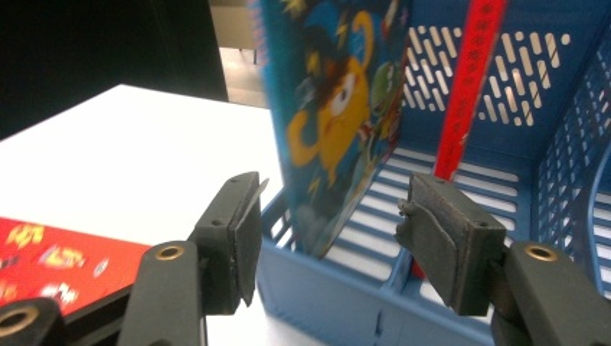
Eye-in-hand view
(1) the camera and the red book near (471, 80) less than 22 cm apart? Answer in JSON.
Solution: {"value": true}
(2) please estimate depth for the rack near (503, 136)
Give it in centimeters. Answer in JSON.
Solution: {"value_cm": 31.9}
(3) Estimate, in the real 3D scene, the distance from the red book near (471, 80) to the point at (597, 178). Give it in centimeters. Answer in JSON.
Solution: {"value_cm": 10.0}
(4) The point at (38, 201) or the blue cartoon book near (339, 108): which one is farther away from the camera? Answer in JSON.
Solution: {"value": "point at (38, 201)"}
